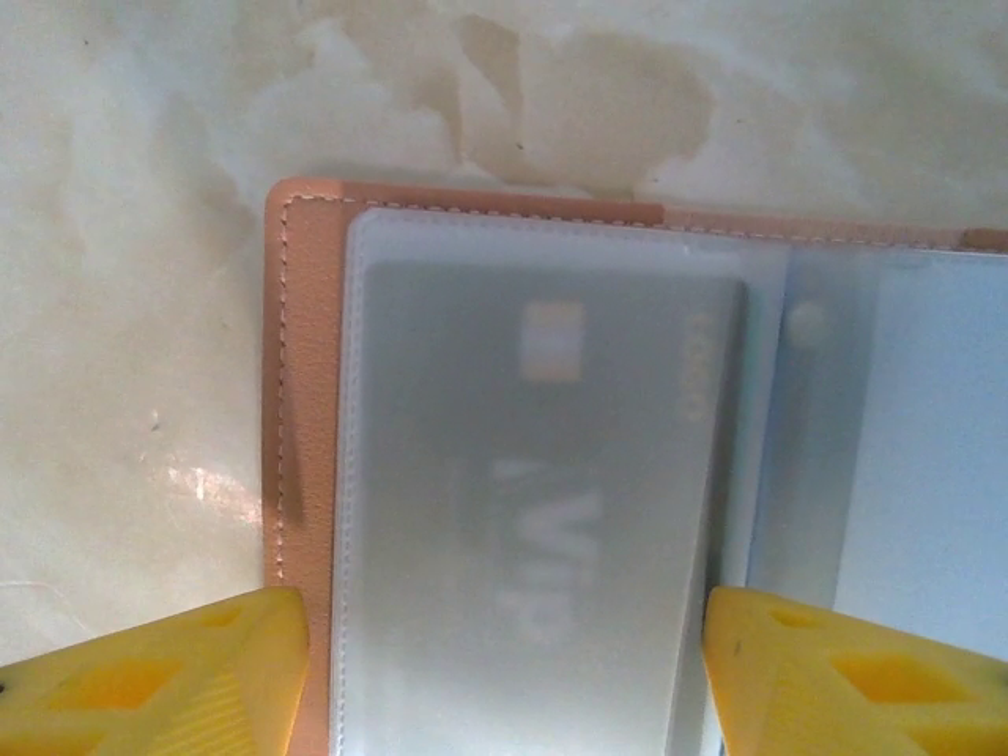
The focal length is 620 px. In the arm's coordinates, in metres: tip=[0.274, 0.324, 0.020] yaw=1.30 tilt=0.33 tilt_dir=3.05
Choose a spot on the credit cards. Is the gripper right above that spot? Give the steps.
Credit cards: at (545, 490)
Spot straight below the gripper: (508, 617)
Offset right in the picture ≈ 0.006 m
Offset up in the picture ≈ 0.020 m
Picture right, in the arm's axes = (cos(yaw), sin(yaw)) = (cos(1.30), sin(1.30)) = (0.267, 0.964)
Picture up, in the arm's axes = (-sin(yaw), cos(yaw)) = (-0.964, 0.267)
Move = offset right * picture right + offset up * picture up = 0.006 * (0.267, 0.964) + 0.020 * (-0.964, 0.267) = (-0.018, 0.011) m
New position = tip + move = (0.274, 0.324) + (-0.018, 0.011) = (0.256, 0.335) m
Distance to move = sqrt((-0.018)^2 + 0.011^2) = 0.021 m
Lined up (within 0.02 m)? 0.021 >= 0.02, so no
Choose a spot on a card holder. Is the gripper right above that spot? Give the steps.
Card holder: at (307, 392)
Spot straight below the gripper: (508, 617)
Offset right in the picture ≈ -0.032 m
Offset up in the picture ≈ 0.034 m
Picture right, in the arm's axes = (cos(yaw), sin(yaw)) = (cos(1.30), sin(1.30)) = (0.267, 0.964)
Picture up, in the arm's axes = (-sin(yaw), cos(yaw)) = (-0.964, 0.267)
Move = offset right * picture right + offset up * picture up = -0.032 * (0.267, 0.964) + 0.034 * (-0.964, 0.267) = (-0.041, -0.022) m
New position = tip + move = (0.274, 0.324) + (-0.041, -0.022) = (0.233, 0.302) m
Distance to move = sqrt((-0.041)^2 + (-0.022)^2) = 0.047 m
Lined up (within 0.02 m)? 0.047 >= 0.02, so no
